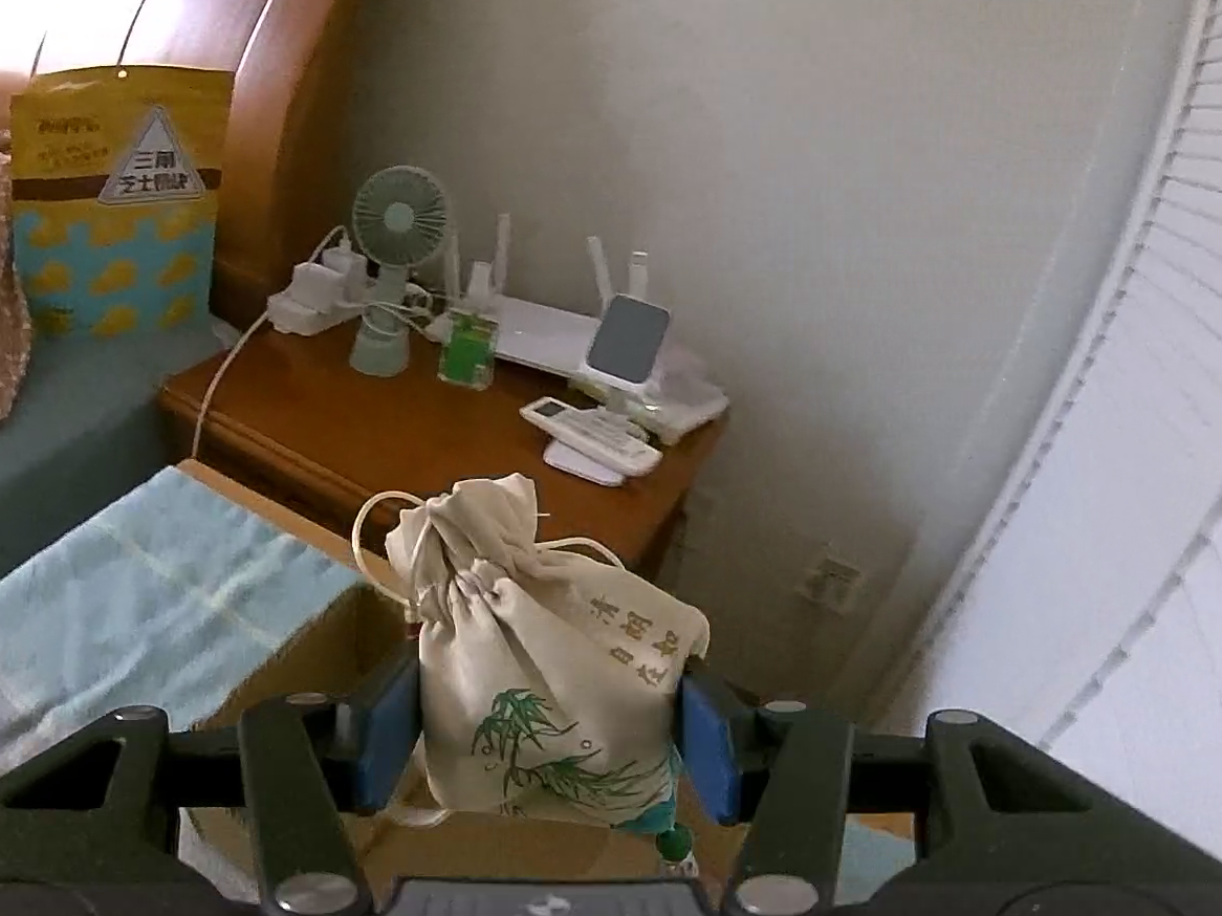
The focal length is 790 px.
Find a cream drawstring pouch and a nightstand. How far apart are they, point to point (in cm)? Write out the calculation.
Cream drawstring pouch: at (545, 692), depth ≈ 11.7 cm
Nightstand: at (409, 440), depth ≈ 70.4 cm
Offset in the image plane ≈ 14.7 cm
Depth offset = 70.4 − 11.7 = 58.7 cm
Distance = √(offset in the image plane² + depth offset²) = √(14.7² + 58.7²) = 60.5 cm
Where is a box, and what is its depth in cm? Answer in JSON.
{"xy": [325, 660], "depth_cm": 35.4}
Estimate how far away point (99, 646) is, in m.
0.379
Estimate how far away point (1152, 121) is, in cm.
53.2
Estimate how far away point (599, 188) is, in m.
0.856
